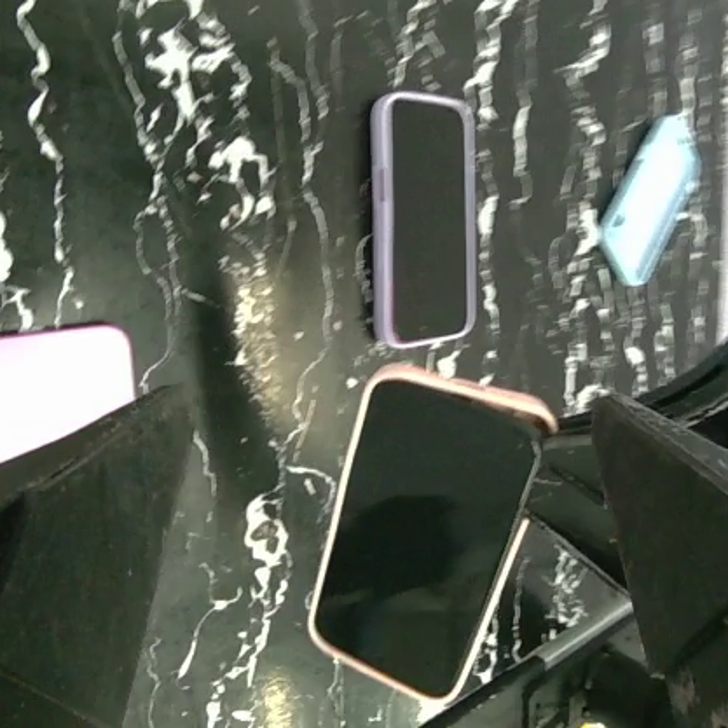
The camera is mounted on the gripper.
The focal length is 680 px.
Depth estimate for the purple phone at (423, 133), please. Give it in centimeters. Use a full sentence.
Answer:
From where the picture was taken, the purple phone at (423, 133) is about 41.4 centimeters away.
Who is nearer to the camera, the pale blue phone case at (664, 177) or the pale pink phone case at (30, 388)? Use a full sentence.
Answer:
Comparing the pale blue phone case at (664, 177) with the pale pink phone case at (30, 388), the nearer to the camera is the pale pink phone case.
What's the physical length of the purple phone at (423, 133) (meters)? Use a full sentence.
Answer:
The longest side of the purple phone at (423, 133) is approximately 0.154 meters.
